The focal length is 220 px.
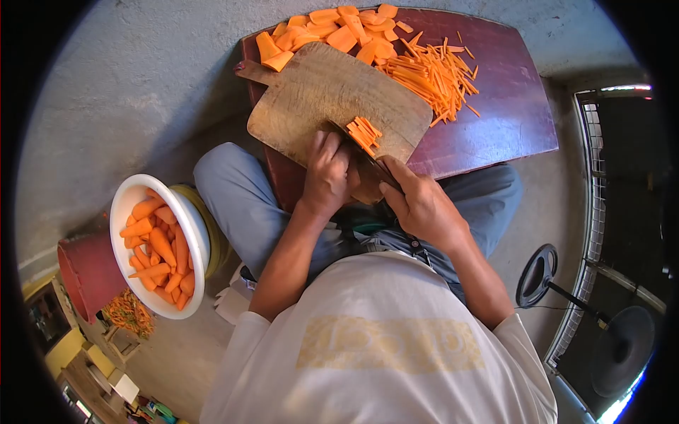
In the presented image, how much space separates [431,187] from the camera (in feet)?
0.867

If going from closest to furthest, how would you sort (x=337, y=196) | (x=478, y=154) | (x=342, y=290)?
(x=342, y=290)
(x=337, y=196)
(x=478, y=154)

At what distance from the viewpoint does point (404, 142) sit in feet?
1.205

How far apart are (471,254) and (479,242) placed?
0.189 metres

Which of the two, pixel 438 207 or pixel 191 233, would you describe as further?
pixel 191 233

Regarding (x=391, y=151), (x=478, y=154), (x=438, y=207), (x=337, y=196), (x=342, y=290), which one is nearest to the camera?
(x=438, y=207)

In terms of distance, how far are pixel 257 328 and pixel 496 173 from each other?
55.7cm

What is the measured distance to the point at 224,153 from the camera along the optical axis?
1.099 ft

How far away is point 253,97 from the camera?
13.83 inches

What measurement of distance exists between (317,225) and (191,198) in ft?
1.199

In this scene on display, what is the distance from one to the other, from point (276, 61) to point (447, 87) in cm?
34.1

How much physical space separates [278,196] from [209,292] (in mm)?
868

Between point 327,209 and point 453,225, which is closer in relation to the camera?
point 453,225

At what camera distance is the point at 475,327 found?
8.65 inches

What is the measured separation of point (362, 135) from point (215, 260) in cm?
49.2

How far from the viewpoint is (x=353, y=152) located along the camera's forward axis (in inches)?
12.98

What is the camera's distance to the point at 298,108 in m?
0.344

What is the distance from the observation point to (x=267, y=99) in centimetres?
33.3

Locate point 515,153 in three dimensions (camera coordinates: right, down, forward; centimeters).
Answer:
(43.8, -17.9, 42.0)

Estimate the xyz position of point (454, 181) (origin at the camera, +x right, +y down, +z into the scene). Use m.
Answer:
(0.262, -0.101, 0.480)

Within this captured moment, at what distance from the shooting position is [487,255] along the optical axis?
428 mm

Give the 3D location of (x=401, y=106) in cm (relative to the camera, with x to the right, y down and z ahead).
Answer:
(10.0, -21.5, 35.1)
